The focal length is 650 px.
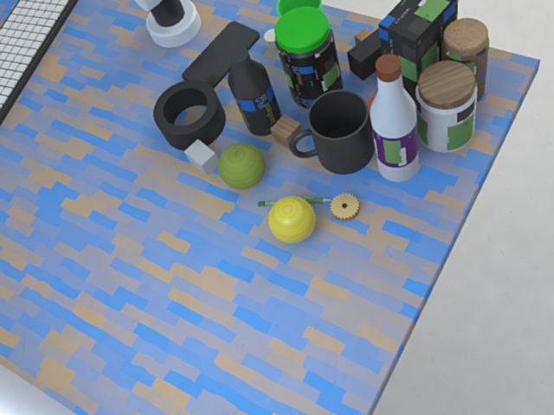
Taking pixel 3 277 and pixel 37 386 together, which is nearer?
pixel 37 386

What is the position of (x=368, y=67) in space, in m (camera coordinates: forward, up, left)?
(1.052, 0.227, -0.148)

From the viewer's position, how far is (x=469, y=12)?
2145 millimetres

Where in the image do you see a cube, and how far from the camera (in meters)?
[286,130], 1.013 meters

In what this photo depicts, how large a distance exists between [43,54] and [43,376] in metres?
0.640

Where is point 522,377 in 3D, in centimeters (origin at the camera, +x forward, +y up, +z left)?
(157.6, -41.2, -59.4)

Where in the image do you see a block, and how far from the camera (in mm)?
(202, 157), 1026 mm

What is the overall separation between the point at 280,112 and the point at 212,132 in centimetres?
11.6

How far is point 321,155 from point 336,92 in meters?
0.095

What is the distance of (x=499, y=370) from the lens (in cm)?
159.5

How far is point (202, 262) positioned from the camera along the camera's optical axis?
974 mm

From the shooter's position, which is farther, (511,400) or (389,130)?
(511,400)

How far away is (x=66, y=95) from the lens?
1202 millimetres

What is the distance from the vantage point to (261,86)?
96.6cm

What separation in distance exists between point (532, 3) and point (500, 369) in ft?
3.961

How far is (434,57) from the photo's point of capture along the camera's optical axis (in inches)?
37.64

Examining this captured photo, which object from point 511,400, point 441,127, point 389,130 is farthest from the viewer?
point 511,400

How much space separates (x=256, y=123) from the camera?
1.029 metres

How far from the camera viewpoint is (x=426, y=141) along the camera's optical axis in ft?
3.169
